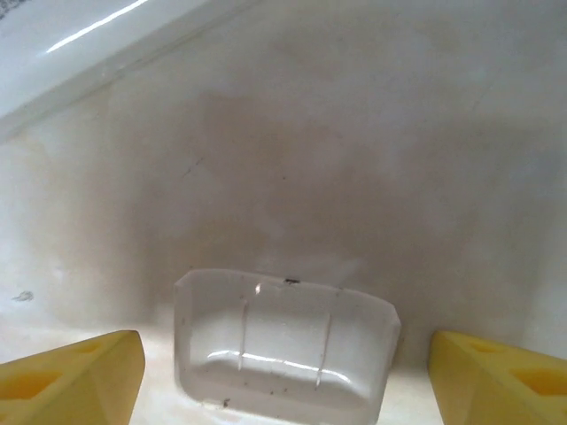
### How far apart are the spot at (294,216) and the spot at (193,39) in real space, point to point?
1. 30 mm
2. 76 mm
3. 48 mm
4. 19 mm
3.

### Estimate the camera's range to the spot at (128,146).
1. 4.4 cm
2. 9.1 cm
2.

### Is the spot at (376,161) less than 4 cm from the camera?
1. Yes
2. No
2.

